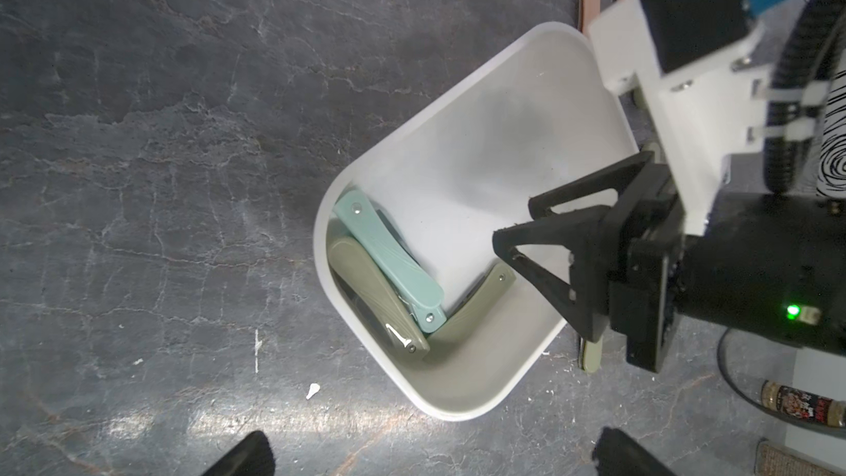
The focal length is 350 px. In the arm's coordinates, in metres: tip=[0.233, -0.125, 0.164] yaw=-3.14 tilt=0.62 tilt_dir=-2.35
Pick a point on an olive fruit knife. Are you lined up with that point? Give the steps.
Olive fruit knife: pixel (375, 300)
Going straight down, the gripper lands at: (327, 319)
Offset right in the picture ≈ 0.026 m
Offset up in the picture ≈ 0.013 m
Picture right, in the arm's axes = (cos(yaw), sin(yaw)) = (cos(-3.14), sin(-3.14)) = (-1.000, -0.002)
Picture up, in the arm's axes = (-sin(yaw), cos(yaw)) = (0.002, -1.000)
Move = offset right * picture right + offset up * picture up = 0.026 * (-1.000, -0.002) + 0.013 * (0.002, -1.000) = (-0.026, -0.013) m
New position = tip + move = (0.233, -0.125) + (-0.026, -0.013) = (0.207, -0.138) m
Distance to move = sqrt((-0.026)^2 + (-0.013)^2) = 0.029 m
Lined up (within 0.02 m)? 0.029 >= 0.02, so no
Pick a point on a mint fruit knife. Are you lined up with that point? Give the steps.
Mint fruit knife: pixel (389, 258)
Going straight down, the gripper lands at: (327, 319)
Offset right in the picture ≈ 0.037 m
Offset up in the picture ≈ 0.039 m
Picture right, in the arm's axes = (cos(yaw), sin(yaw)) = (cos(-3.14), sin(-3.14)) = (-1.000, -0.002)
Picture up, in the arm's axes = (-sin(yaw), cos(yaw)) = (0.002, -1.000)
Move = offset right * picture right + offset up * picture up = 0.037 * (-1.000, -0.002) + 0.039 * (0.002, -1.000) = (-0.037, -0.039) m
New position = tip + move = (0.233, -0.125) + (-0.037, -0.039) = (0.196, -0.164) m
Distance to move = sqrt((-0.037)^2 + (-0.039)^2) = 0.054 m
Lined up (within 0.02 m)? 0.054 >= 0.02, so no
